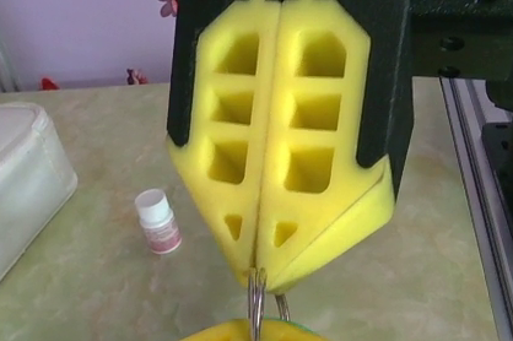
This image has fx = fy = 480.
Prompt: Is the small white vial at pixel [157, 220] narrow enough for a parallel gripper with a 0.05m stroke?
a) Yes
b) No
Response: a)

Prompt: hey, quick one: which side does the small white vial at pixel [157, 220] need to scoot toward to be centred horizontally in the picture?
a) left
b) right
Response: b)

